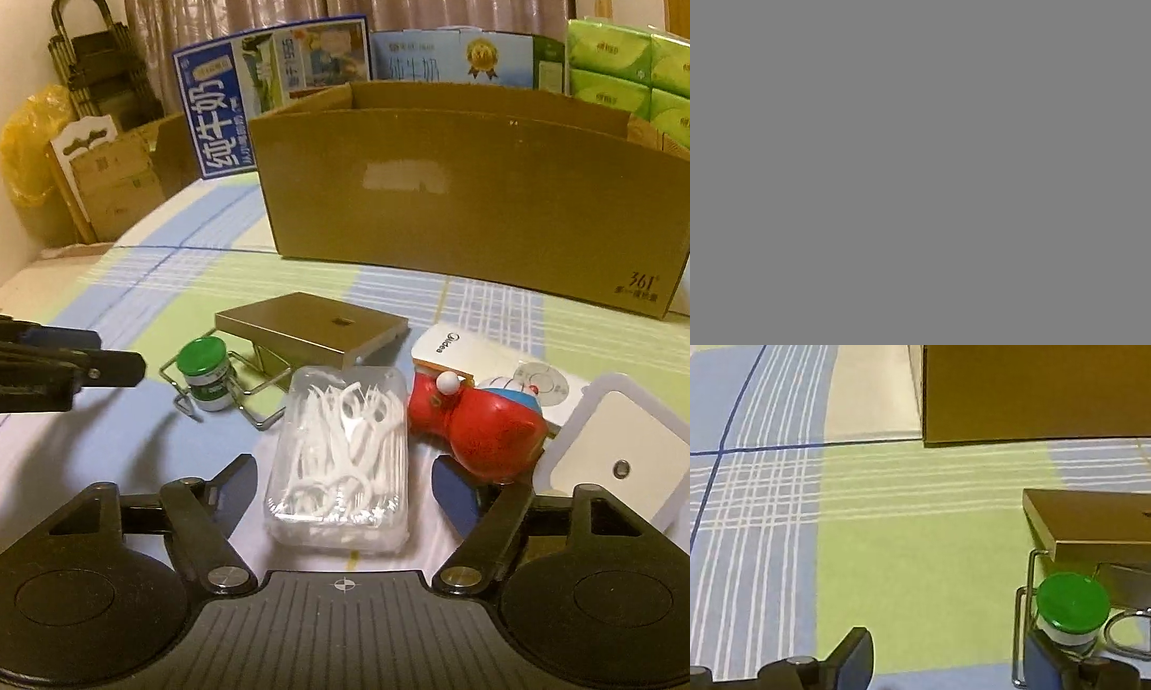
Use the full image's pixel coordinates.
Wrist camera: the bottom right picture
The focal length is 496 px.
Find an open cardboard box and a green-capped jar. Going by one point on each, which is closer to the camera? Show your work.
Open cardboard box: at (1121, 363), depth ≈ 28.6 cm
Green-capped jar: at (1070, 608), depth ≈ 18.4 cm
Depths: 18.4 < 28.6
Closer: green-capped jar
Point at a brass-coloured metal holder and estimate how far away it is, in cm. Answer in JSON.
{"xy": [1148, 615], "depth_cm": 21.7}
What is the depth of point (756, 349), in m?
0.413
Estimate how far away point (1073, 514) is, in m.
0.227
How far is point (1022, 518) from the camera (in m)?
0.269
